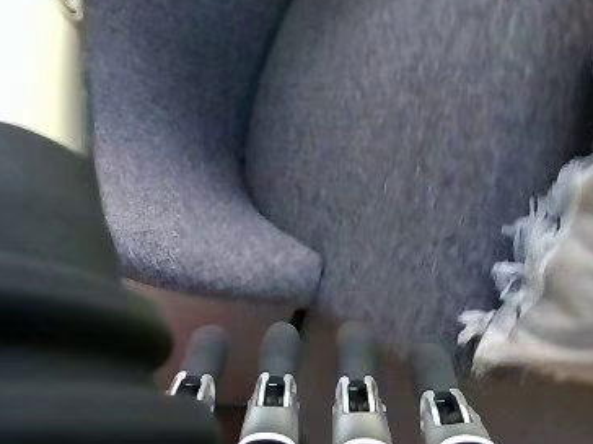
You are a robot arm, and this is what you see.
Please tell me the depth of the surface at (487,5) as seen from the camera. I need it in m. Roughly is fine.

0.48 meters

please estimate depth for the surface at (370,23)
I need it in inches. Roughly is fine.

25 inches

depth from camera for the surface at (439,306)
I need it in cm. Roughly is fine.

46 centimeters

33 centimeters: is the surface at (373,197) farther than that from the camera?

Yep

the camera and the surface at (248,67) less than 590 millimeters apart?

Nope

